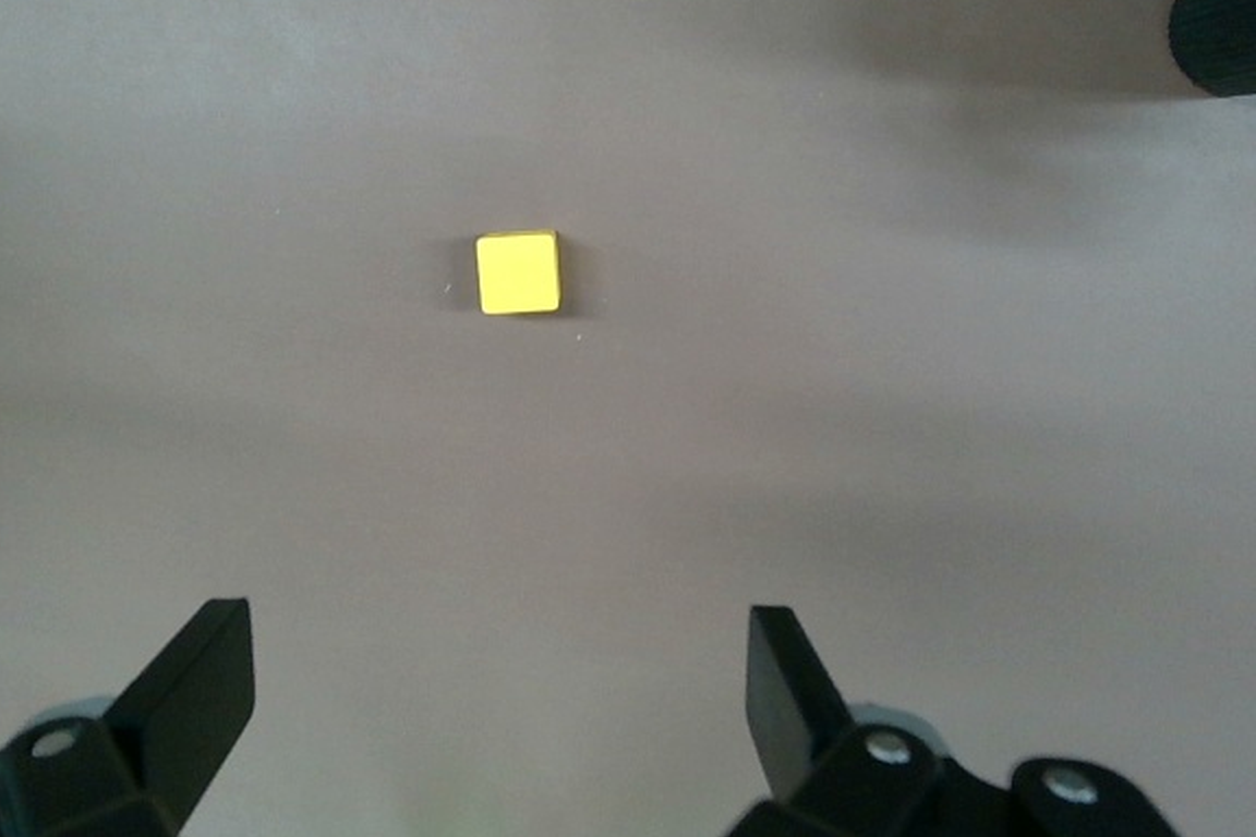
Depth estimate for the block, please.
I'd say 54.4cm.
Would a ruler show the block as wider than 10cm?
No.
